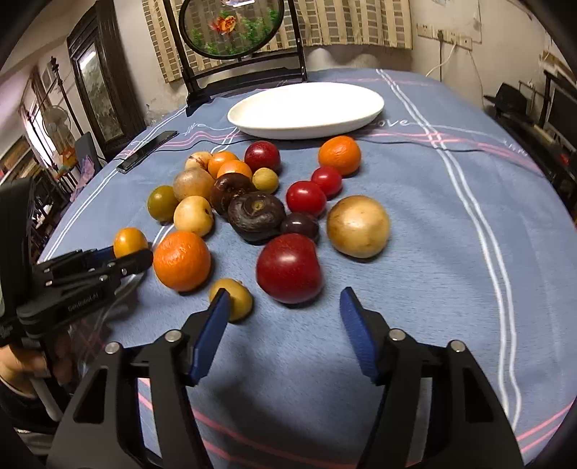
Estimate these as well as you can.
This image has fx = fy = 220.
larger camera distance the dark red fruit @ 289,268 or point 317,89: Point 317,89.
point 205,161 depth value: 24 centimetres.
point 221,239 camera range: 19 centimetres.
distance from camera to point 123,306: 15 centimetres.
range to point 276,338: 12 centimetres.
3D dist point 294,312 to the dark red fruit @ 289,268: 4 centimetres.
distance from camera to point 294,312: 13 centimetres.
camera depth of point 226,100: 50 centimetres.
